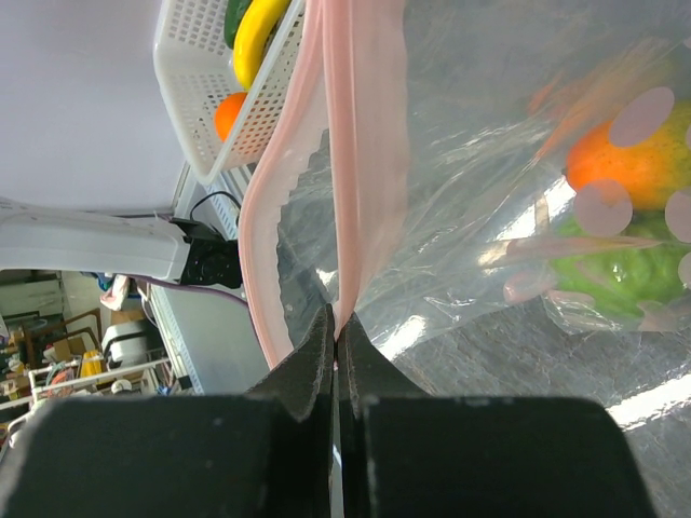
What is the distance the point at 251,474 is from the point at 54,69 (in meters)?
0.715

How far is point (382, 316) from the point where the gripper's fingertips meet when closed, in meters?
0.314

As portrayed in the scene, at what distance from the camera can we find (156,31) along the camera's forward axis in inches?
23.36

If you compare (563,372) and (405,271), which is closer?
(563,372)

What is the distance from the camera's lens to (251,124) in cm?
47.2

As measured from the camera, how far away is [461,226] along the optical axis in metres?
0.381

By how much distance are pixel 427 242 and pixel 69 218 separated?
35.3cm

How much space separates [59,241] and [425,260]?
1.166 ft

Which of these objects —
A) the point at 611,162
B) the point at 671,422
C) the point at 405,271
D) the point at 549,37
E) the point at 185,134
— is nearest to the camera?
the point at 611,162

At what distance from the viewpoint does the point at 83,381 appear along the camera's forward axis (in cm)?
291.4

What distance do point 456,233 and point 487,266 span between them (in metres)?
0.041

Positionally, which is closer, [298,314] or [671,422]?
[671,422]

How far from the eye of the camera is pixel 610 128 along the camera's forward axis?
10.62 inches

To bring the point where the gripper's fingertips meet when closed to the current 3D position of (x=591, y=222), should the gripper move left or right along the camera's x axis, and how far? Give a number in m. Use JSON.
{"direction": "right", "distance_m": 0.166}

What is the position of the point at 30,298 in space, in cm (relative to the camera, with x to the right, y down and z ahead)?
(-297.8, 36.4, 397.6)

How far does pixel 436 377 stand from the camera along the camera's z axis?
42.7 cm

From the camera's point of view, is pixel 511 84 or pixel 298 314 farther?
pixel 298 314

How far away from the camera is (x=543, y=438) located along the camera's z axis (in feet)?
0.104

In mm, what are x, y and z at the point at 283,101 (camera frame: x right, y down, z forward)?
(-70, -183, 488)

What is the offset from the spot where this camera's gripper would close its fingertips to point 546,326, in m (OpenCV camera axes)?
(0.166, 0.033, 0.190)

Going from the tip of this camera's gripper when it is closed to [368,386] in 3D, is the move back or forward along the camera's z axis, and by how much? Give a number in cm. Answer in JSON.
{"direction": "back", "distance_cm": 6.9}

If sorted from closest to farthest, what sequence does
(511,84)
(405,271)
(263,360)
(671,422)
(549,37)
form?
(671,422), (549,37), (511,84), (405,271), (263,360)

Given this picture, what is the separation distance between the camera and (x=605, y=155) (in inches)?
10.51

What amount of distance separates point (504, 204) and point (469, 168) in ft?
0.149

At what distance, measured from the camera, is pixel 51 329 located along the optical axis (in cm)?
387.0

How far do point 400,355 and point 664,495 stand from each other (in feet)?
0.795

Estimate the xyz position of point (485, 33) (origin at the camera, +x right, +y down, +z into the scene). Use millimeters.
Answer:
(117, -188, 347)
